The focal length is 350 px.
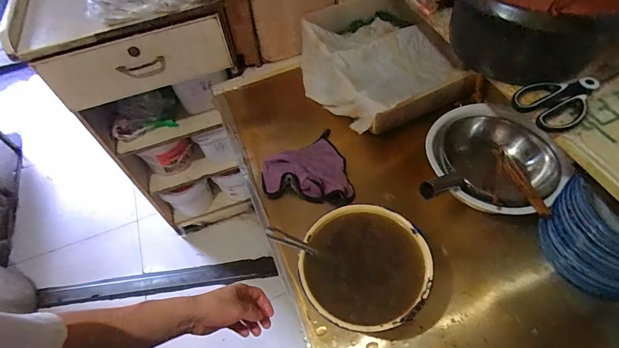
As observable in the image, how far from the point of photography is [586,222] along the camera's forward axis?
1.713 ft

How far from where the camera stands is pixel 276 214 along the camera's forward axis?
0.764m

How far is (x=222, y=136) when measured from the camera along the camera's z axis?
1.288m

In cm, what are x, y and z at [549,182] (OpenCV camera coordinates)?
(42.8, 1.6, 62.7)

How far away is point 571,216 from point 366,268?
323 mm

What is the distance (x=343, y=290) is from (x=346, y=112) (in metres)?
0.464

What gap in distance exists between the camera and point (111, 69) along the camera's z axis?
3.025 ft

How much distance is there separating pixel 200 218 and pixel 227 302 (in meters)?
1.168

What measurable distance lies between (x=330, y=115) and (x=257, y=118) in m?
0.218

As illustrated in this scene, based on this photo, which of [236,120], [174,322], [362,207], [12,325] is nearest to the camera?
[12,325]

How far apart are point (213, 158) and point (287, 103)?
53.7 centimetres

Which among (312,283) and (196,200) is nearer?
(312,283)

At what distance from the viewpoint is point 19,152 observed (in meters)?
2.148

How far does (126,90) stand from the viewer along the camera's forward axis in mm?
977

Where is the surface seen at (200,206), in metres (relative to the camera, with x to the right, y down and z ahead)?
(-0.478, 0.142, 1.540)

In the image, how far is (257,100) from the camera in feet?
3.286

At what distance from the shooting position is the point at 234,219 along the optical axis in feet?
5.594

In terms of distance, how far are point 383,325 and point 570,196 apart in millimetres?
350

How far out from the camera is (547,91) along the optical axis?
503 mm

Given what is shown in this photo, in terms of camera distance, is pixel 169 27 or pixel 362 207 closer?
pixel 362 207

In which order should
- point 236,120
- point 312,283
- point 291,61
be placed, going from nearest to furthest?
point 312,283 → point 236,120 → point 291,61

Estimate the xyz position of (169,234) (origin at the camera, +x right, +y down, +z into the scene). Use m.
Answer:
(-0.686, 0.297, 1.725)

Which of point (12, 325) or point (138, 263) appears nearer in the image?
point (12, 325)
